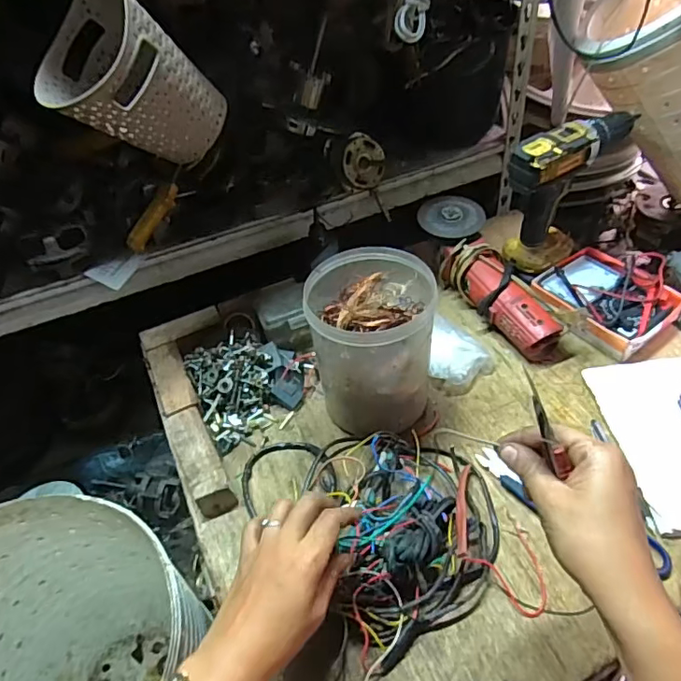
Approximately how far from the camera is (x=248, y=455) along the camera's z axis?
632 mm

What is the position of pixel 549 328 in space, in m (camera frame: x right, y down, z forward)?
(0.261, -0.015, 0.649)

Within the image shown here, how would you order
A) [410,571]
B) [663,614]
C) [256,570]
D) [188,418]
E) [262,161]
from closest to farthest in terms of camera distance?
1. [663,614]
2. [256,570]
3. [410,571]
4. [188,418]
5. [262,161]

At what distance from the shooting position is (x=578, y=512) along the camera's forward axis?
1.031ft

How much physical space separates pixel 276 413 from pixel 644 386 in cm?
44.7

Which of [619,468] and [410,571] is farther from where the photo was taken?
[410,571]

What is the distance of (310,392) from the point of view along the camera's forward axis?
688 mm

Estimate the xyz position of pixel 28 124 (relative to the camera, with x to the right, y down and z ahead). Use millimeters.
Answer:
(-449, -312, 799)

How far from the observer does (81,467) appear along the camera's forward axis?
3.044 feet

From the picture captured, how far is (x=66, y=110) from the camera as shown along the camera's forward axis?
48.4 cm

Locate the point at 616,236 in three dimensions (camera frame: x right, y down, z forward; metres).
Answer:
(0.581, -0.219, 1.087)

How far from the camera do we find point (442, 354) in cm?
68.4

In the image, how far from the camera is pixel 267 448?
633mm

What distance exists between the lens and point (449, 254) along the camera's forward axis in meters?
0.753

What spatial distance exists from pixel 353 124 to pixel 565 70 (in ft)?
1.129

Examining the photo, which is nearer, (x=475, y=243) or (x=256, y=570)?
(x=256, y=570)

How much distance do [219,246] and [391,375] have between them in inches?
15.25

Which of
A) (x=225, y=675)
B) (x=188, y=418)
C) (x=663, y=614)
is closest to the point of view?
(x=663, y=614)

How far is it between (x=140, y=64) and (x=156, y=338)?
0.354 m

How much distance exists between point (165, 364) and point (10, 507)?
0.233 m

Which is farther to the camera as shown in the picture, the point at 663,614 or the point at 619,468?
the point at 619,468

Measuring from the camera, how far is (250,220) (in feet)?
2.659

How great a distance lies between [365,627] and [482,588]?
0.120m
